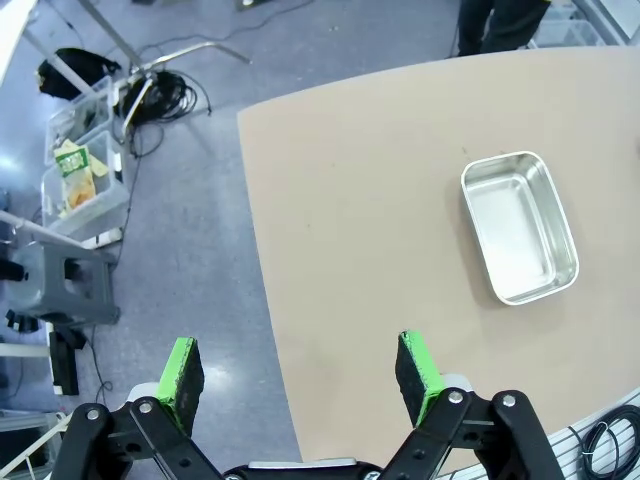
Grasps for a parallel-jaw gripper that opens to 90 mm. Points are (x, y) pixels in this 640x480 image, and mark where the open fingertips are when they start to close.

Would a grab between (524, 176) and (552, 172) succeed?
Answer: No

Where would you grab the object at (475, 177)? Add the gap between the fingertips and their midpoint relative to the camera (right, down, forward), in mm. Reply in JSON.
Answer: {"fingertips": [[541, 229], [568, 221]], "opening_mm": 49, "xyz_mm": [328, -27, 432]}

